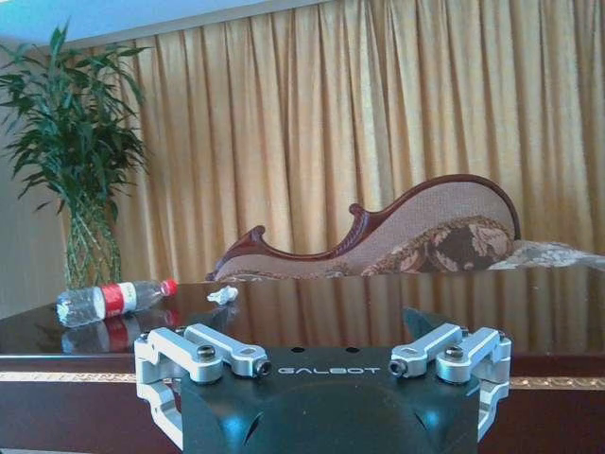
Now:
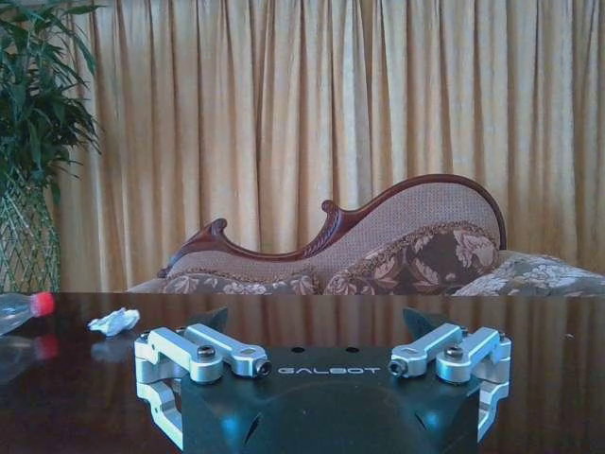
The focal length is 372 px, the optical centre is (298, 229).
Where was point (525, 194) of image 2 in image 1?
[539, 187]
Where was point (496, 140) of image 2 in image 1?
[508, 139]
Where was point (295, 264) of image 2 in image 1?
[328, 262]
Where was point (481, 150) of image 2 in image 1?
[494, 149]
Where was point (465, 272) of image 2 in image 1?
[481, 261]
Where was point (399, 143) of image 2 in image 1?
[416, 147]
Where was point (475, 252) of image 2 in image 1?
[490, 242]
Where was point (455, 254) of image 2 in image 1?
[471, 246]
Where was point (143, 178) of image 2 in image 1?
[185, 193]
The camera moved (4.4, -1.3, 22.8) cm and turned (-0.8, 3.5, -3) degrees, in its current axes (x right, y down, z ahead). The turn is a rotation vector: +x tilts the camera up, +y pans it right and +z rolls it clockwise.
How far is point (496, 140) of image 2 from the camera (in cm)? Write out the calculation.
In image 1: (508, 139)
Lens distortion: small
Corrected for the turn = (508, 139) rotated by (0.8, -3.5, 3) degrees = (484, 147)
Disparity in x = 484 - 496 = -12 px
Pixels from centre = 484 - 298 = 186 px
Depth = (focal length * move right - pixels from centre * move ahead) / disparity = (372 * 4.4 - 186 * 22.8) / (-12) = (1636.8 - 4240.8) / (-12) = -2604 / (-12) = 217.0 cm
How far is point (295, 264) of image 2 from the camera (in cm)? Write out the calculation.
In image 1: (328, 262)
Lens distortion: small
Corrected for the turn = (328, 262) rotated by (0.8, -3.5, 3) degrees = (304, 258)
Disparity in x = 304 - 295 = 9 px, too small to triangulate
Depth ~ 180.4 cm
